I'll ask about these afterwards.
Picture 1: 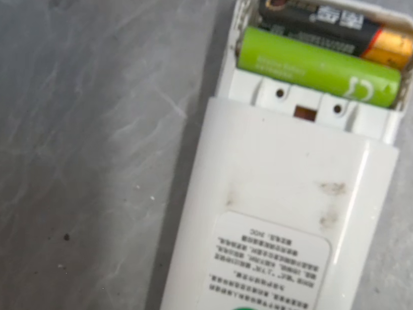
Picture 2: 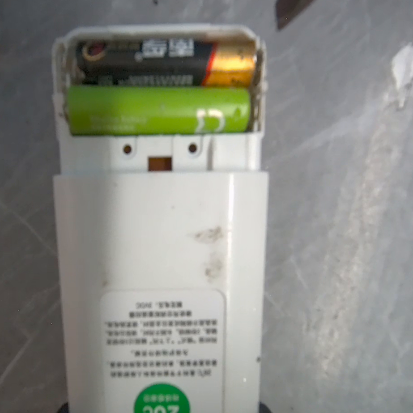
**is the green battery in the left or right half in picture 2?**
Left.

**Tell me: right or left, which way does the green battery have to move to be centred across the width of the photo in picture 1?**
Left.

